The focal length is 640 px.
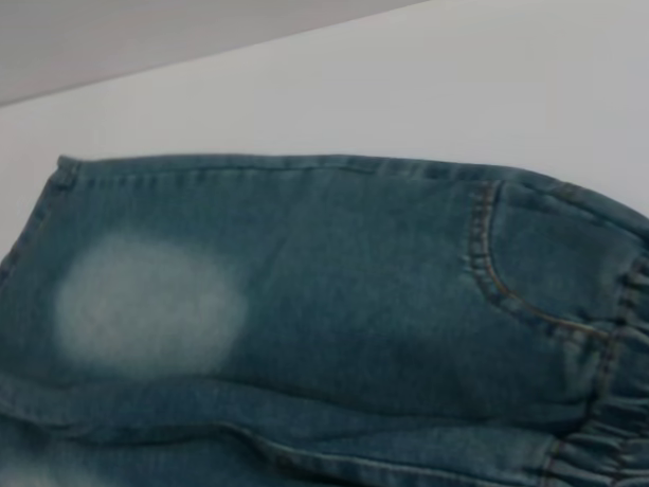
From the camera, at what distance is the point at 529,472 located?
0.817 ft

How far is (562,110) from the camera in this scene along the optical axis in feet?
1.154

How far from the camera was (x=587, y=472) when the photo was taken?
24.2 cm

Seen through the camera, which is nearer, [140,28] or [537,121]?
[537,121]

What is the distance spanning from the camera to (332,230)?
15.06 inches

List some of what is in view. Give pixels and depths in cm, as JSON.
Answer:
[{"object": "waistband", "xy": [618, 417], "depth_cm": 25.8}, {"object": "orange-stitched pocket", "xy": [503, 278], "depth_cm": 31.6}]

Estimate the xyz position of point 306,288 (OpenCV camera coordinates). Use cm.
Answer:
(-1.0, 2.6, 37.1)

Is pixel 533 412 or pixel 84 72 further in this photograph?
pixel 84 72

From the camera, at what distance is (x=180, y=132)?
50.7cm

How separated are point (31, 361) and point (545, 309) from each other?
13.95 inches

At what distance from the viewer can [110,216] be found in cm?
49.4

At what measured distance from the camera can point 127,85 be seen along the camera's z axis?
58.0 cm

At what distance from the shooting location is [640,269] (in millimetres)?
281

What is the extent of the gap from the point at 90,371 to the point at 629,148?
349 millimetres

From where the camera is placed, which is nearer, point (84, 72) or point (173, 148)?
point (173, 148)

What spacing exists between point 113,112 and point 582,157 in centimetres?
40.2

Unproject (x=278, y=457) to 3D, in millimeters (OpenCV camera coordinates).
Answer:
(-22, 103, 309)

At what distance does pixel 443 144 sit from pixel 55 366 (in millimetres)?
300
